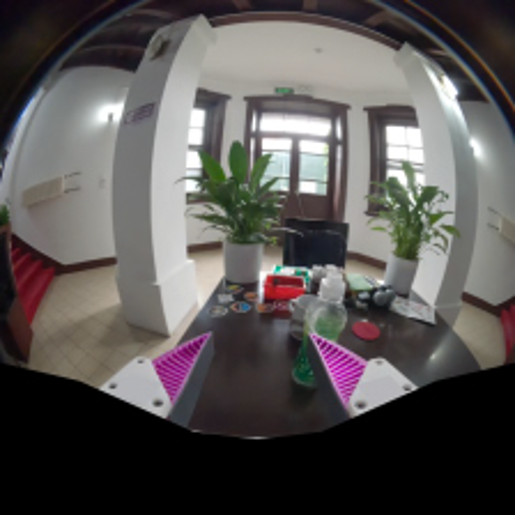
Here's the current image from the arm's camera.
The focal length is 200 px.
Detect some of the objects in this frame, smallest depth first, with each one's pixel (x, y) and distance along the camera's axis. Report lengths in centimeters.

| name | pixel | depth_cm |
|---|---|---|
| clear plastic bottle | [325, 316] | 28.1 |
| red round coaster | [362, 329] | 49.5 |
| glass mug | [300, 304] | 50.2 |
| round sticker | [217, 311] | 58.2 |
| white paper | [403, 306] | 59.9 |
| round sticker | [240, 306] | 61.7 |
| red box | [274, 286] | 65.1 |
| black office chair | [309, 242] | 119.9 |

